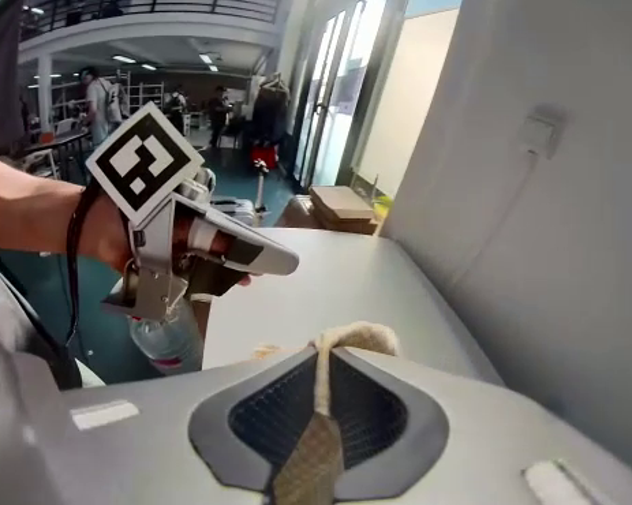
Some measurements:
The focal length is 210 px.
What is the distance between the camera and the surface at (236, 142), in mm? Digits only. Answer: 3414
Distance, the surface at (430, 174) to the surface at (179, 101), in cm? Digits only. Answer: 437.7
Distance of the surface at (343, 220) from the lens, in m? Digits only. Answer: 0.728
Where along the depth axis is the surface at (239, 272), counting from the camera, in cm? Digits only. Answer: 19.2
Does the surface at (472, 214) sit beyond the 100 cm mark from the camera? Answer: nope
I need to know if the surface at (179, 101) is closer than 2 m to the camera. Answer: nope
